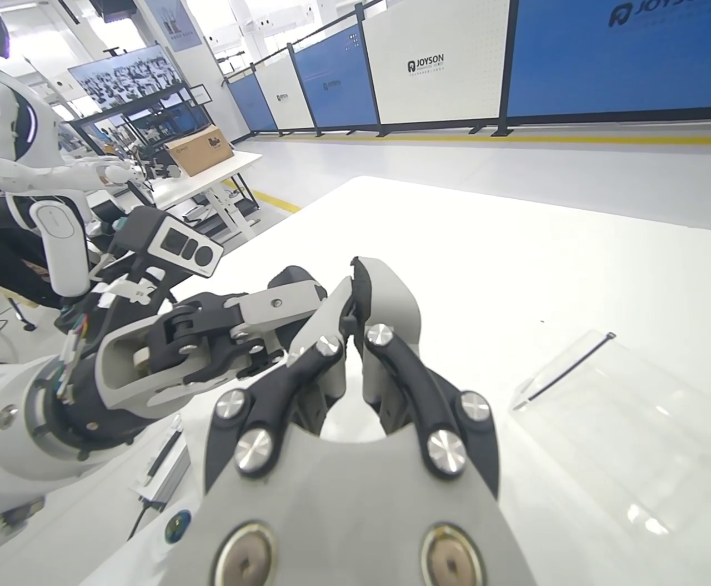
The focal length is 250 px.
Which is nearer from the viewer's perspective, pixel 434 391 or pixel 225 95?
pixel 434 391

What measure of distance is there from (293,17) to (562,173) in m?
4.554

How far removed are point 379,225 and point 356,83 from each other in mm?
2905

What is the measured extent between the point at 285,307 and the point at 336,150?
3.095 metres

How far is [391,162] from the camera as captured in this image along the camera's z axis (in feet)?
7.267

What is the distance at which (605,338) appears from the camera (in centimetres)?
22.3

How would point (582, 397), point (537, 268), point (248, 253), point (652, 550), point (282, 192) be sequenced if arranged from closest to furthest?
point (652, 550), point (582, 397), point (537, 268), point (248, 253), point (282, 192)

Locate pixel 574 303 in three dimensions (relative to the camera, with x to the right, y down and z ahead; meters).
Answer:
(0.226, 0.032, 0.274)

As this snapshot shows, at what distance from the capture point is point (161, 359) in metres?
0.133

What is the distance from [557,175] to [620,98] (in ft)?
2.014

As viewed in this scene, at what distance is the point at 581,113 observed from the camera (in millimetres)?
1634

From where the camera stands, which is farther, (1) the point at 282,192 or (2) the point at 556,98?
(1) the point at 282,192

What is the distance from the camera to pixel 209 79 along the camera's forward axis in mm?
3676

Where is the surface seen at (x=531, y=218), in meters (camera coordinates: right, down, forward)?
(0.251, -0.089, 0.385)

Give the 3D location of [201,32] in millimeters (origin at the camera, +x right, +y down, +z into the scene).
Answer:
(-2333, -3355, 3400)

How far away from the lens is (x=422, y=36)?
1.955 metres

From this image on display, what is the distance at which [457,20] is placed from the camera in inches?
69.05

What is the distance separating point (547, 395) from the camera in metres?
0.218

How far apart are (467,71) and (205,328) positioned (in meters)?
2.529

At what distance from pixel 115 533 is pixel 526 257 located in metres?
1.417

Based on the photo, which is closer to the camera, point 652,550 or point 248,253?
point 652,550

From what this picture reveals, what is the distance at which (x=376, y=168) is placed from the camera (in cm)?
222.5

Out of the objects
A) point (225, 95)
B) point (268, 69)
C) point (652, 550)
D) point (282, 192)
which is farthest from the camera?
point (225, 95)
